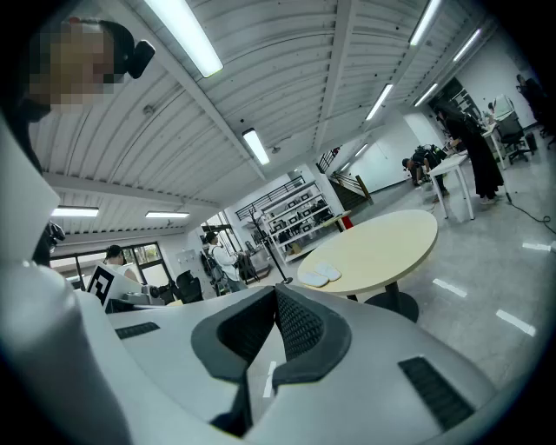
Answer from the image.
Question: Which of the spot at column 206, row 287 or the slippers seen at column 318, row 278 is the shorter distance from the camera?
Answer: slippers seen at column 318, row 278

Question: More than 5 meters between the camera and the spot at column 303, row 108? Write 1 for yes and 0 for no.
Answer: 0

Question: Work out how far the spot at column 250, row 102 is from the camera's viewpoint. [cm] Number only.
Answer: 160.7

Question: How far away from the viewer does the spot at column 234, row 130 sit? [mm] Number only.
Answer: 2021

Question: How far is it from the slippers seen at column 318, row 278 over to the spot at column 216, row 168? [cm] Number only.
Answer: 304.6

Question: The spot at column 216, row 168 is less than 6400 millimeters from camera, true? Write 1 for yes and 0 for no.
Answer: 1

